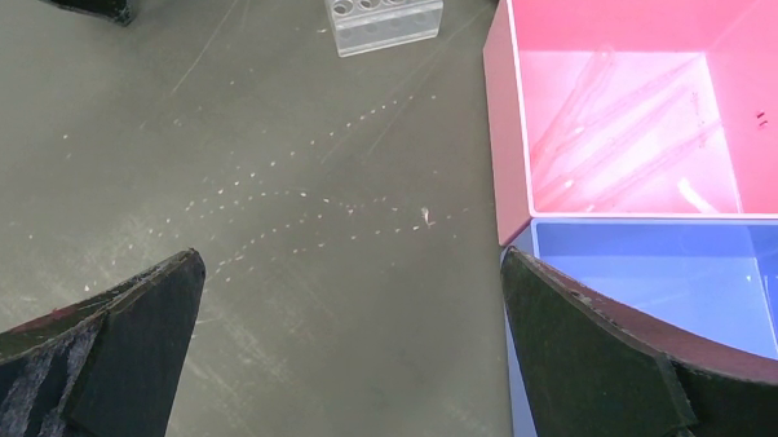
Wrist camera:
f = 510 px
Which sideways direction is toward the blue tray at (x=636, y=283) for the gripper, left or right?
Right
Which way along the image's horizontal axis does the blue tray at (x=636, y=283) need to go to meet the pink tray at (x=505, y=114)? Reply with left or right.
Left
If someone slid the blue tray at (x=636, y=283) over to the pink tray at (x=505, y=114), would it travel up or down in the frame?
Up
